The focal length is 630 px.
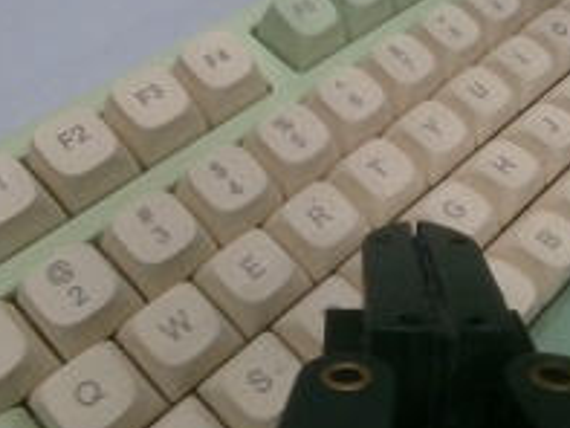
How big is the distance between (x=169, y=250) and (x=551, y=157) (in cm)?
9.3

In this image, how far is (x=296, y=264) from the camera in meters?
0.13

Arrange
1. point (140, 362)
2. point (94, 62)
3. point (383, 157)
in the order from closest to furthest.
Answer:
1. point (140, 362)
2. point (383, 157)
3. point (94, 62)

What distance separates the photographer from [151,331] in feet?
0.39

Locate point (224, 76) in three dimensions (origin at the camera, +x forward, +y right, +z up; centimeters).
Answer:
(15.0, -1.4, 3.2)

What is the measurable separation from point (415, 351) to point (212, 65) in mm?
100

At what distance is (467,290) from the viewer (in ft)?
0.25

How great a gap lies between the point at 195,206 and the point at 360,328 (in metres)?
0.06

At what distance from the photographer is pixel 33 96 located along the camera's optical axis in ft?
0.65

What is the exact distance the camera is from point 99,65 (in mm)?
206

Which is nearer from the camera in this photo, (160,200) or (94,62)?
(160,200)

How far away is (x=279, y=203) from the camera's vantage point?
0.460ft

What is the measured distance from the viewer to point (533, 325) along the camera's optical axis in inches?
4.99

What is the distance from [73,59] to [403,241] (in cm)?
15.4

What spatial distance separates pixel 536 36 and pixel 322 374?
14.0cm

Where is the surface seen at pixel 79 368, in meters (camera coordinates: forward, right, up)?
(0.115, -0.036, -0.028)

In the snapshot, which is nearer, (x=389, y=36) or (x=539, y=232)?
(x=539, y=232)

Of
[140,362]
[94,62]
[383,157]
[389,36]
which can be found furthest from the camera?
[94,62]

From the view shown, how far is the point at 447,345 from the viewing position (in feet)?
0.23

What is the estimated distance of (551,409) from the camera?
0.194ft

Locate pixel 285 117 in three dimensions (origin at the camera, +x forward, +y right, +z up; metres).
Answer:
(0.146, 0.000, 0.022)

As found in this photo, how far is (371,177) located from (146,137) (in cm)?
5.0
